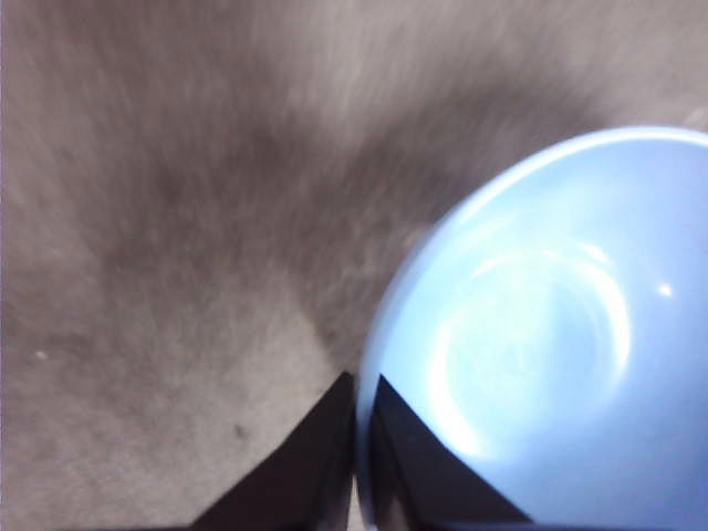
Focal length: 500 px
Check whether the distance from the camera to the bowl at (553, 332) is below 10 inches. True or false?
True
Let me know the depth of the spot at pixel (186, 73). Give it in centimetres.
It's 16 centimetres away.
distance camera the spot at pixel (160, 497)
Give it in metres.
I'd say 0.16 metres.
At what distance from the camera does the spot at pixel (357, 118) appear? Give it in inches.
It's about 7 inches away.
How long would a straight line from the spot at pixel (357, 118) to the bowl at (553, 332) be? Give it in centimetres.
They're about 10 centimetres apart.
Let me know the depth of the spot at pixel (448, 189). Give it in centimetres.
Maybe 18 centimetres.
